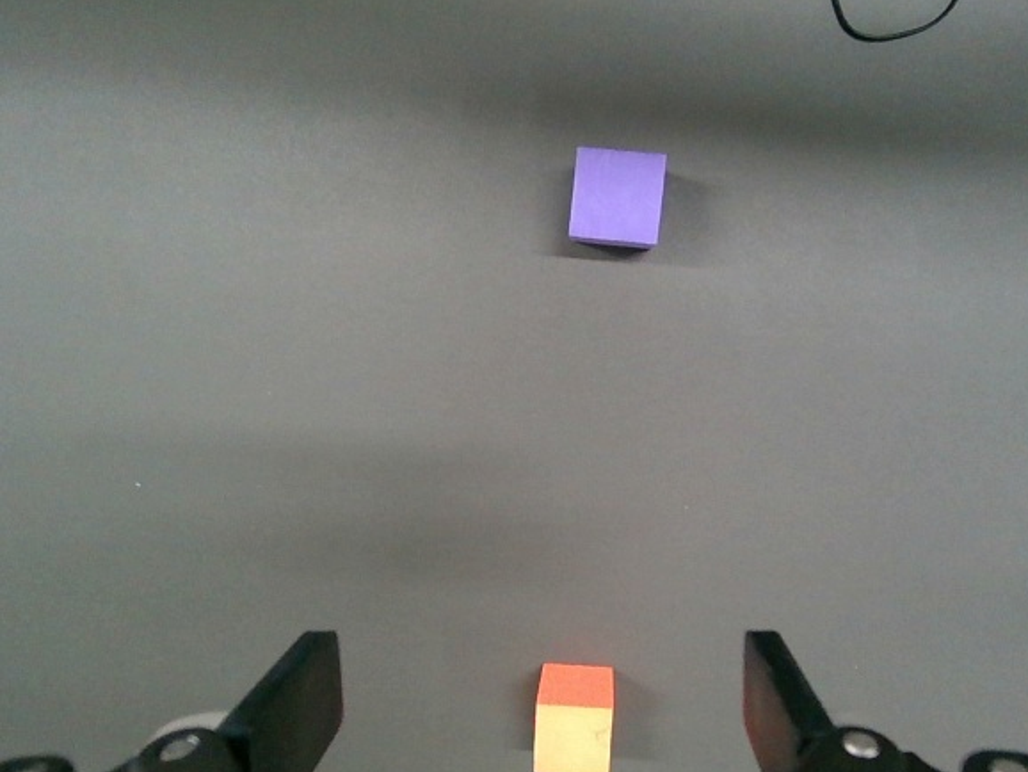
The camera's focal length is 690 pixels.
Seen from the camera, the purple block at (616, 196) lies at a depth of forty-seven centimetres.
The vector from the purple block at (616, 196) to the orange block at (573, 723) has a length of forty centimetres.
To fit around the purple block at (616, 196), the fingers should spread six centimetres.
